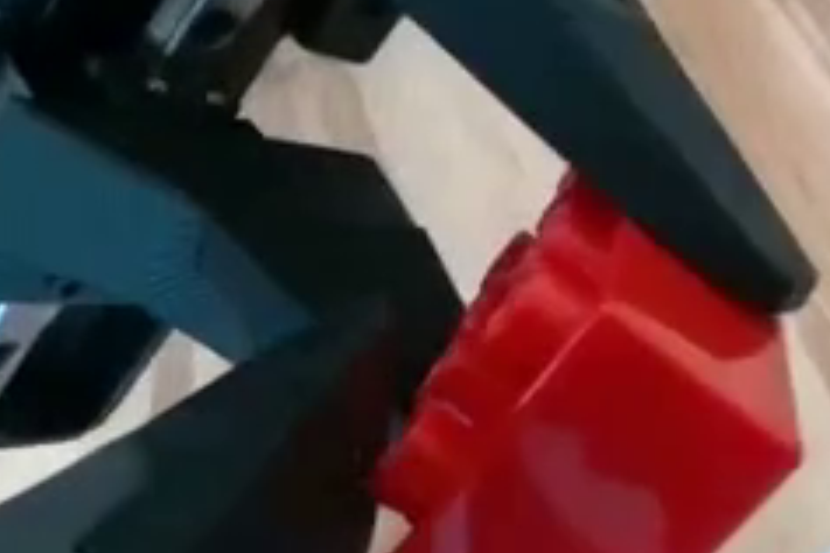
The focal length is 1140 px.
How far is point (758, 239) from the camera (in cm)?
10.1
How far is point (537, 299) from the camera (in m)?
0.09
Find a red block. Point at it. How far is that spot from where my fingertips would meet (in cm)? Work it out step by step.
Where the fingertips would meet: pixel (668, 344), depth ≈ 10.9 cm
Red block: pixel (593, 449), depth ≈ 8.4 cm
Forward = object depth - fingertip depth = 8.4 - 10.9 = -2.5 cm
Right of the fingertips ≈ -0.8 cm
Down from the fingertips ≈ 0.4 cm
Distance = √(forward² + right² + down²) = √((-2.5)² + (-0.8)² + 0.4²) = 2.7 cm
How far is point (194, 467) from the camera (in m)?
0.07
